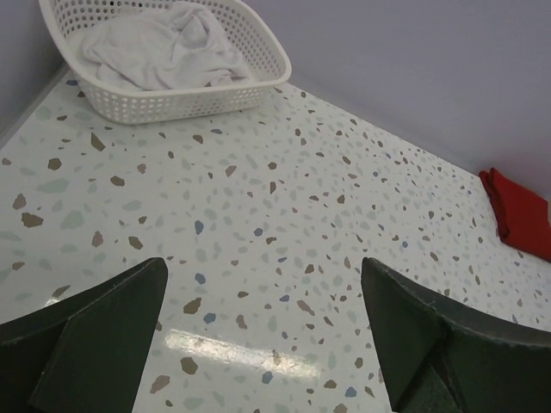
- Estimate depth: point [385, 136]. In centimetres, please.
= 77.3
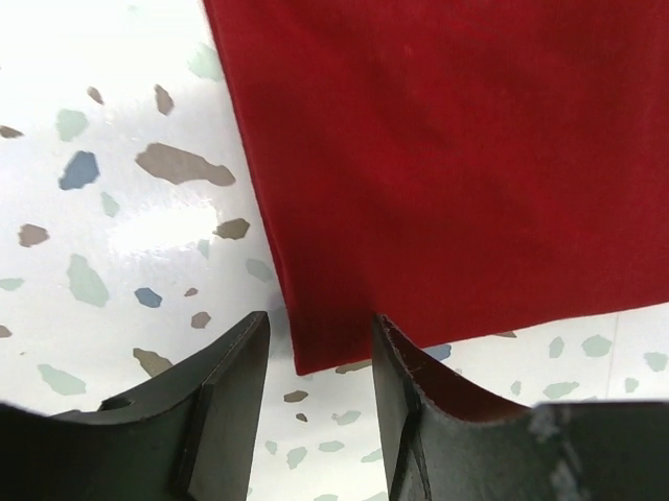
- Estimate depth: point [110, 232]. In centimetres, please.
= 14.0
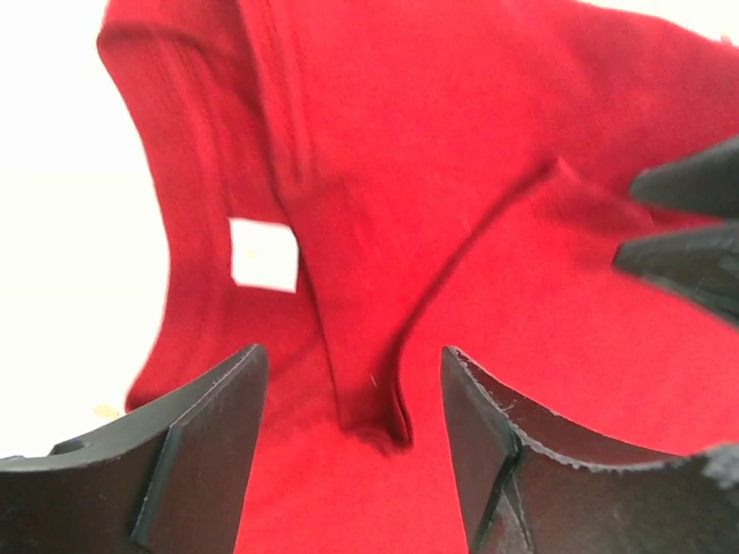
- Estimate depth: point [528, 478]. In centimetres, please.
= 6.7
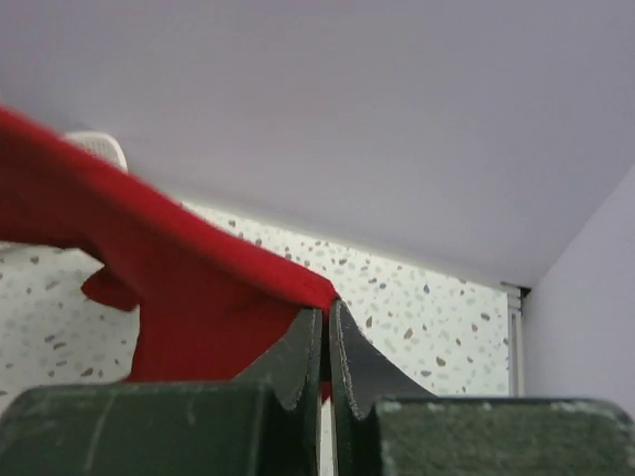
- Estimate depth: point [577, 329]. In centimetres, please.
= 68.3
